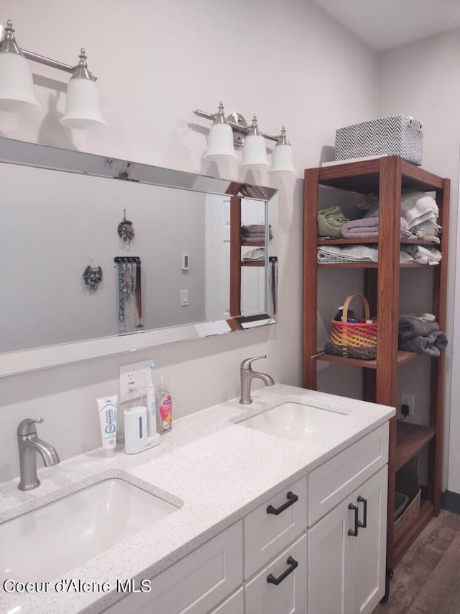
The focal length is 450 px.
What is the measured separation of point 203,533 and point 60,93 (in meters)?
1.17

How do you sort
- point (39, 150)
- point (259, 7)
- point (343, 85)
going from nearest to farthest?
point (39, 150) < point (259, 7) < point (343, 85)

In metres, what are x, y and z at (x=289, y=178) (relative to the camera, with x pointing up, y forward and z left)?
(0.59, 2.10, -0.27)

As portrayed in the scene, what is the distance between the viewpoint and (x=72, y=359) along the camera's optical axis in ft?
4.24

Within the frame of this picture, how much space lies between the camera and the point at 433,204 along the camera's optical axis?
2197mm

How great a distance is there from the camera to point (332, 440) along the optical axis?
1.44 m

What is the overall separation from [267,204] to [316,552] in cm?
132

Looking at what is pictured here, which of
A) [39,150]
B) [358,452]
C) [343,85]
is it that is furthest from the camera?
[343,85]

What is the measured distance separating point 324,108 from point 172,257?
1.28 m

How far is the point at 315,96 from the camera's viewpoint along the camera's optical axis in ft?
7.26

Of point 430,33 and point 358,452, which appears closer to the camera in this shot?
point 358,452

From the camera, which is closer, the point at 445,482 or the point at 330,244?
the point at 330,244

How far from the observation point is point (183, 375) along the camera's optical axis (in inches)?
65.2

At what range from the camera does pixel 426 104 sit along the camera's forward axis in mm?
2533

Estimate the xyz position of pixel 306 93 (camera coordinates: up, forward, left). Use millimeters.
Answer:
(1010, 2160, -363)

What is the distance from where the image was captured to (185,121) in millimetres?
1582

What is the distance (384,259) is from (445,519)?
1581mm

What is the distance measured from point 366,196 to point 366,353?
3.37ft

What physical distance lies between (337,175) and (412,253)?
0.54m

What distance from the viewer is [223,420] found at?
5.34 feet

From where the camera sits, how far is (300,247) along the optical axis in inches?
86.0

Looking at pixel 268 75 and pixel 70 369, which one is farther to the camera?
pixel 268 75

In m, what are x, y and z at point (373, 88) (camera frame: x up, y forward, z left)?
(1.29, 2.70, -0.85)
